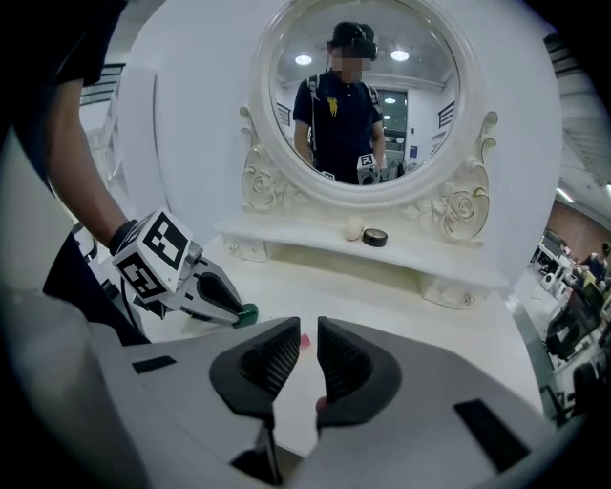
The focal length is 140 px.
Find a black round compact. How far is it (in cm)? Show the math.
Position in the image: (376, 236)
Opposite edges: (362, 237), (387, 237)
Span in the image = 387 - 362 = 25 px
Real span ≈ 4.8 cm
Distance = focal length · real span / span in the image = 140 · 4.8 / 25 = 26.9 cm
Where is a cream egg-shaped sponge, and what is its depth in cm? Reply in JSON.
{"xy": [353, 228], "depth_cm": 27.6}
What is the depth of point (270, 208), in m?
0.42
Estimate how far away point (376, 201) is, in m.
0.29
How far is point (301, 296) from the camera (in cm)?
28.3
